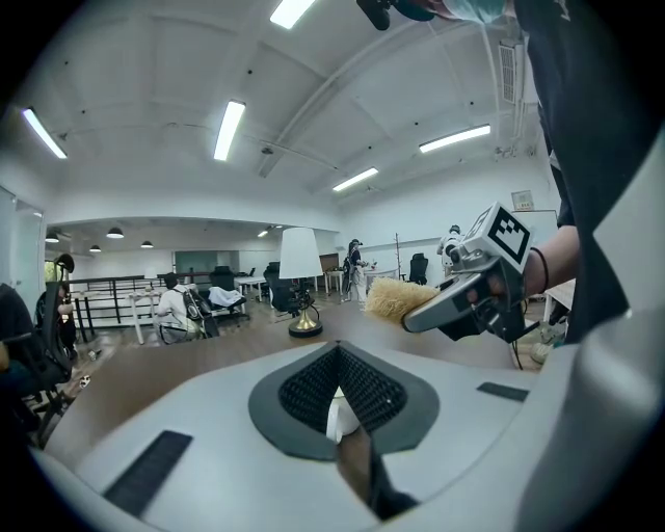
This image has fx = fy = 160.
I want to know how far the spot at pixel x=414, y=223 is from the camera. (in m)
3.7 metres
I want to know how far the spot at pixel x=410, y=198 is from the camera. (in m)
3.7 metres
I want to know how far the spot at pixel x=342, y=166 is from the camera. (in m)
3.7 metres
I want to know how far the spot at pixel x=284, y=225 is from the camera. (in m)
4.1 metres
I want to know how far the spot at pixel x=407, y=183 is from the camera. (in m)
3.7 metres
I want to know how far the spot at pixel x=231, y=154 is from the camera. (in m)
2.6 metres
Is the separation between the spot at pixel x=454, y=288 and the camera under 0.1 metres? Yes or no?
No
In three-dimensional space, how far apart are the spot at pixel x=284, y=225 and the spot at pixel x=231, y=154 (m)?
2.2 metres
